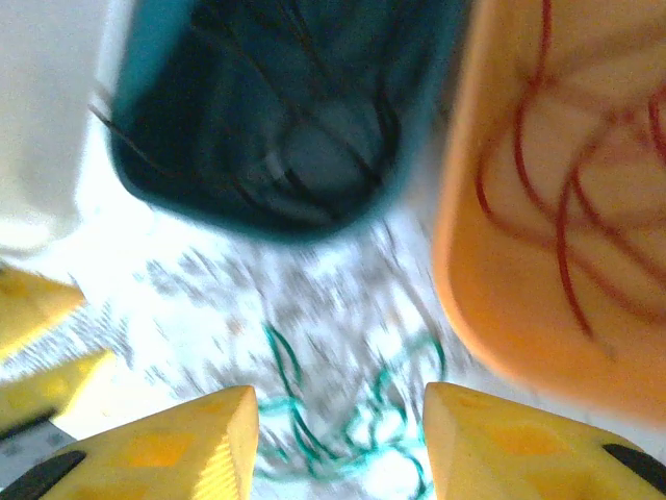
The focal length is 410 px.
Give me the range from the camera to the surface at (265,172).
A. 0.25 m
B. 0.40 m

A

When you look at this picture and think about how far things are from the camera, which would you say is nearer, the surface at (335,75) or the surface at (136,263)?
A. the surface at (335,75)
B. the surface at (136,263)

A

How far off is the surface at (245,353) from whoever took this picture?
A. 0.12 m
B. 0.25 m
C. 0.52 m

B

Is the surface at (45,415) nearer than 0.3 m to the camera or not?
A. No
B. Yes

B

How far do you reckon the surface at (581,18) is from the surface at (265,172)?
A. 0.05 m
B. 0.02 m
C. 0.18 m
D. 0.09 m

C

